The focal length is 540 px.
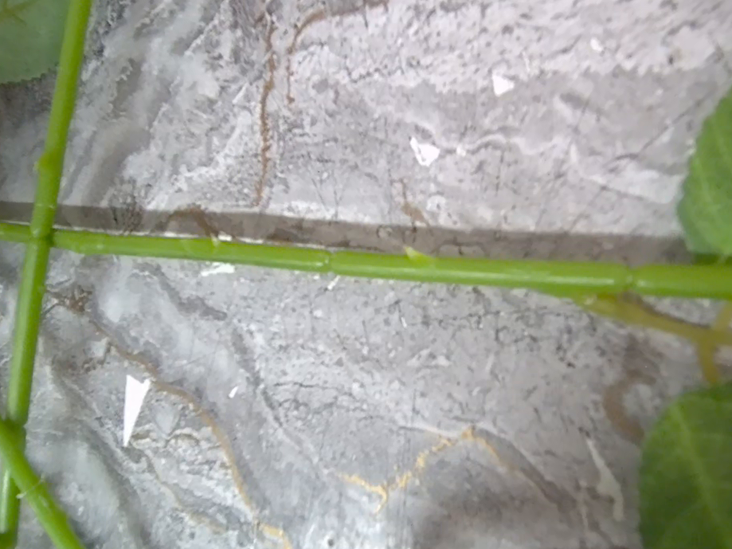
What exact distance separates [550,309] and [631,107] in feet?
0.119

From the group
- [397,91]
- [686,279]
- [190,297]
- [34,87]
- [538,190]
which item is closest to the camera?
[686,279]

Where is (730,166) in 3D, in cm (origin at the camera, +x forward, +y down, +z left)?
(7.6, -1.5, -5.6)

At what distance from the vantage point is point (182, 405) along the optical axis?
0.482ft

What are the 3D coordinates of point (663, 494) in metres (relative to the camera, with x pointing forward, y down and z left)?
(0.073, 0.031, -0.045)

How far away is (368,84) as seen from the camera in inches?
4.90

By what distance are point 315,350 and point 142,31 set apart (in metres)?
0.108

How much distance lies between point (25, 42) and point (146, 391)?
4.36 inches

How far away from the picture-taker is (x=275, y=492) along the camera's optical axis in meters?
0.127

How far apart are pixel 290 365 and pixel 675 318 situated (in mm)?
84

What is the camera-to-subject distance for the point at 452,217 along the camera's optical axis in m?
0.109

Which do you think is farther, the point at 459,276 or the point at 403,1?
the point at 403,1

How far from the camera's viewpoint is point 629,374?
8.7 centimetres

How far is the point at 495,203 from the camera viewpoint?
10.5 cm

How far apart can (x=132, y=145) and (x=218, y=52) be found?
38 millimetres

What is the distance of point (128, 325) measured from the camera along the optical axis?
0.162 metres

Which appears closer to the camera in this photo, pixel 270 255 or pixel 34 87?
pixel 270 255

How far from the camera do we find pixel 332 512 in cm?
11.8

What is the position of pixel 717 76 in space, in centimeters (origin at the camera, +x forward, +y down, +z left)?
(8.5, -3.1, -5.9)

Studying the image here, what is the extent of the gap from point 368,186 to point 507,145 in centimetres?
3.2

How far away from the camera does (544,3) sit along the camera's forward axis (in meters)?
0.103

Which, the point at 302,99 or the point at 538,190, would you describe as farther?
the point at 302,99

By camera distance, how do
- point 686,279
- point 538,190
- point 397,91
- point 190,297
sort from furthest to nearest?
point 190,297, point 397,91, point 538,190, point 686,279
